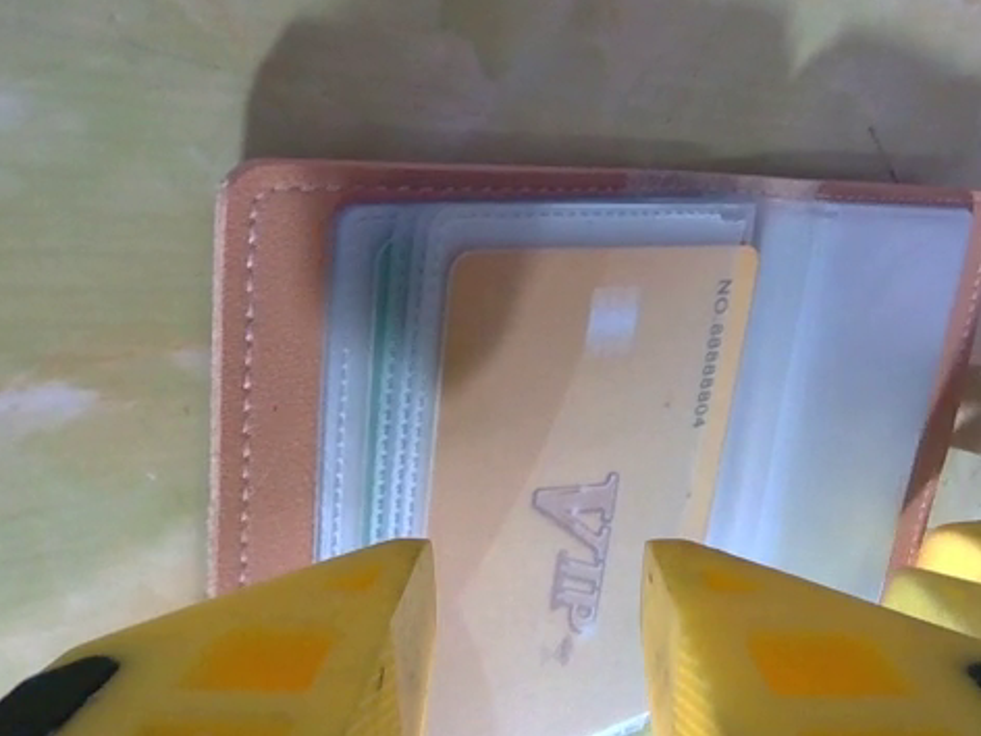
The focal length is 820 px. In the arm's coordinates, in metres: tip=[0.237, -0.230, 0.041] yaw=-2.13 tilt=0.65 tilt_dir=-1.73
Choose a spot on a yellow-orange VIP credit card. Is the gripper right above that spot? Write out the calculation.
Yellow-orange VIP credit card: at (593, 418)
Going straight down, the gripper lands at: (468, 471)
Error right in the picture ≈ 0.020 m
Error up in the picture ≈ 0.003 m
Picture right, in the arm's axes = (cos(yaw), sin(yaw)) = (cos(-2.13), sin(-2.13)) = (-0.531, -0.848)
Picture up, in the arm's axes = (-sin(yaw), cos(yaw)) = (0.848, -0.531)
Move = error right × picture right + error up × picture up = 0.020 × (-0.531, -0.848) + 0.003 × (0.848, -0.531) = (-0.008, -0.019) m
New position = tip + move = (0.237, -0.230) + (-0.008, -0.019) = (0.229, -0.249) m
Distance to move = √((-0.008)² + (-0.019)²) = 0.021 m
Lined up (within 0.02 m)? 0.021 ≥ 0.02, so no
